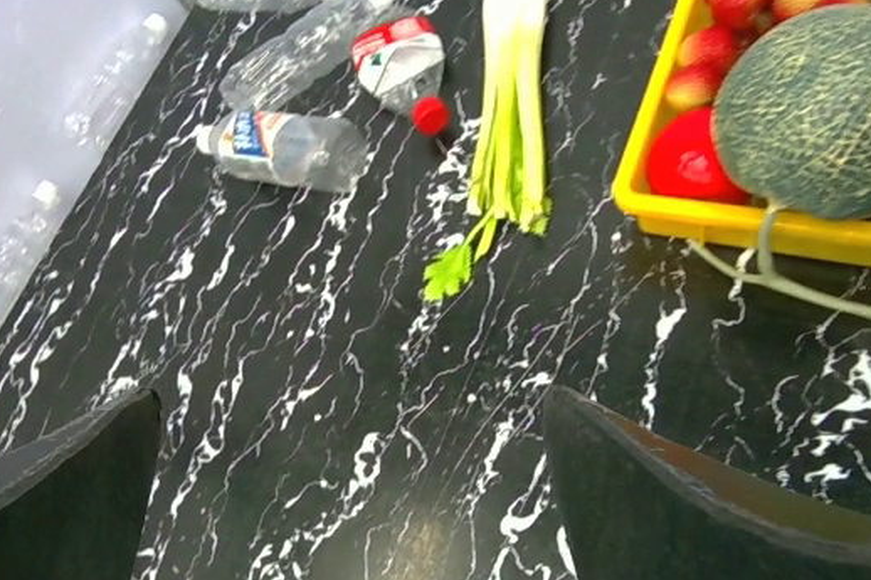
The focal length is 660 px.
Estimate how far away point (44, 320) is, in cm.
77.6
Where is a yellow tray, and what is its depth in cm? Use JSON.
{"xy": [856, 244], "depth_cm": 41.2}
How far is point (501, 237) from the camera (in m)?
0.567
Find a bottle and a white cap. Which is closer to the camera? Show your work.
Bottle: at (271, 148), depth ≈ 63.9 cm
White cap: at (204, 135), depth ≈ 71.8 cm
Compare the depths: 63.9 < 71.8
Closer to the camera: bottle
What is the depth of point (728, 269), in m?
0.469
